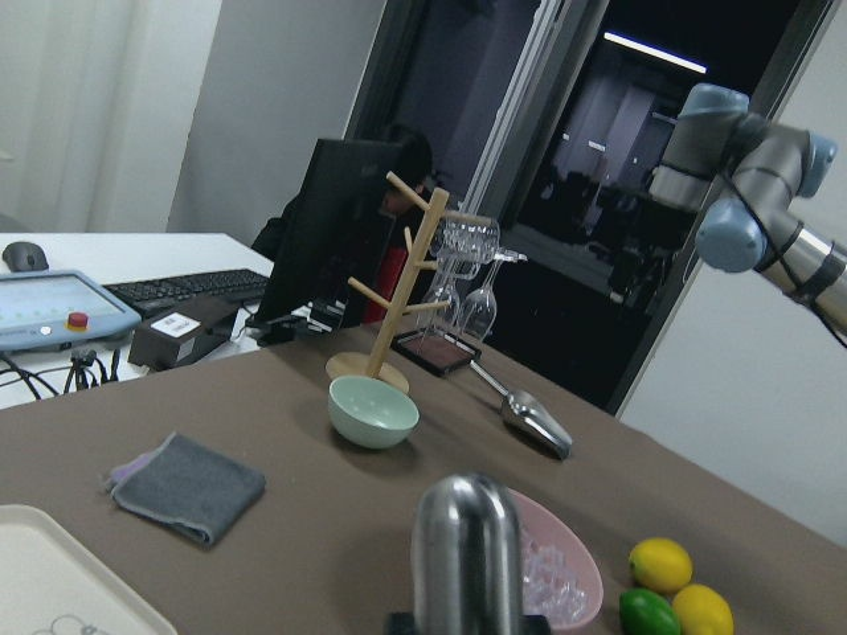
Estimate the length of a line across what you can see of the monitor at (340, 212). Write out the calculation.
Actual span ≈ 32.7 cm
Opposite edges: (314, 301), (362, 140)
Span in pixels = √((362 - 314)² + (301 - 140)²) = 168 px
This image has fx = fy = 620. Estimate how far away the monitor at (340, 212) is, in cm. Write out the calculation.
Depth = focal length × actual span / span in pixels = 620 × 32.7 / 168 = 120.7 cm
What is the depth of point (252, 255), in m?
1.72
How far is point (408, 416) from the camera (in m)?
0.89
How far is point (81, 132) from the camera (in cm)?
232.0
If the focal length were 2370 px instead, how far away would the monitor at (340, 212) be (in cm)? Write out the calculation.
Depth = focal length × actual span / span in pixels = 2370 × 32.7 / 168 = 461.3 cm
